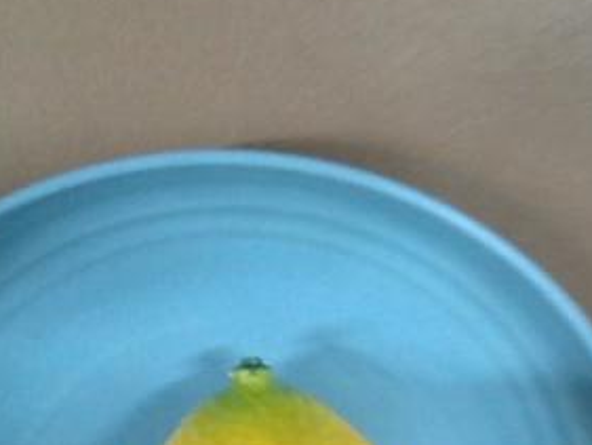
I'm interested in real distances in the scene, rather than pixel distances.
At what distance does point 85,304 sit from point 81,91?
48 millimetres

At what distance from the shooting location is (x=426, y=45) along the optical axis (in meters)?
0.189

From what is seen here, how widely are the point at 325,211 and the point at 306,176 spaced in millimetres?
12

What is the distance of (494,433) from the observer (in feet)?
0.624

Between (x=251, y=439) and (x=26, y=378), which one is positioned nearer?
(x=251, y=439)

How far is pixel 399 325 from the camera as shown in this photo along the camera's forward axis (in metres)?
0.188

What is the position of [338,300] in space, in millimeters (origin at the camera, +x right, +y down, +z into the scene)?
(10, 18, 189)

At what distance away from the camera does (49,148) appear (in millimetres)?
196

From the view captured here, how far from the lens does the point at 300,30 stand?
18.9 cm

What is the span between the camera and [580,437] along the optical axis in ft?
0.602

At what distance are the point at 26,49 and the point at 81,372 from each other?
74mm

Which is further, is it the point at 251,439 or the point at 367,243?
the point at 367,243

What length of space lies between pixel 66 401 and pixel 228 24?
95mm

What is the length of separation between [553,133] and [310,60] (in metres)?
0.060

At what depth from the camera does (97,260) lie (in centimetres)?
18.7

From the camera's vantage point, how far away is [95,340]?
0.633 feet

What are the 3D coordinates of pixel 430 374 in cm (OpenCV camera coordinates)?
(3.2, 3.6, 19.0)

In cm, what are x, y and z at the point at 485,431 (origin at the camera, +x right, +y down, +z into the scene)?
(4.6, 5.0, 19.1)

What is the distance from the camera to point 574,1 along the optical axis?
186mm

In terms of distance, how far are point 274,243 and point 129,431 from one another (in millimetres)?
58
